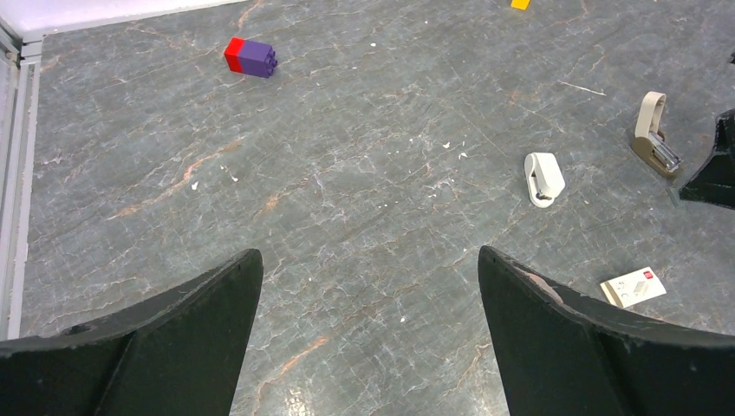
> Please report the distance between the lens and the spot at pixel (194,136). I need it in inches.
18.8 in
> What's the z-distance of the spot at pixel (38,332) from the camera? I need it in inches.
14.6 in
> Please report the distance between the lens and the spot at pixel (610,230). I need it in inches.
17.2 in
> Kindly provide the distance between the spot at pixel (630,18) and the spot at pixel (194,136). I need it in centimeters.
69.3 cm
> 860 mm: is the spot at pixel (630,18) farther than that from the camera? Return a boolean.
false
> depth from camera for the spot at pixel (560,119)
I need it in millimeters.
507 mm
